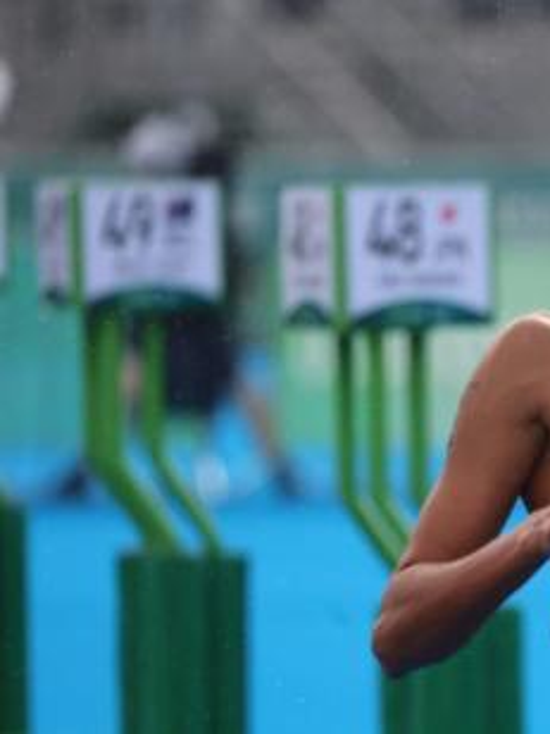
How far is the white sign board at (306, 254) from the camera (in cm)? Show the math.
Opposite edges: (307, 183), (306, 324)
Actual span ≈ 32.4 cm
Span in the image = √((307 - 306)² + (324 - 183)²) = 141 px
Focal length ≈ 5930 px
Depth = focal length × actual span / span in the image = 5930 × 32.4 / 141 = 1362.6 cm
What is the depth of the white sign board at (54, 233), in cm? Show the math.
Opposite edges: (54, 178), (54, 305)
Actual span ≈ 36.2 cm
Span in the image = 305 - 178 = 127 px
Depth = focal length × actual span / span in the image = 5930 × 36.2 / 127 = 1690.3 cm
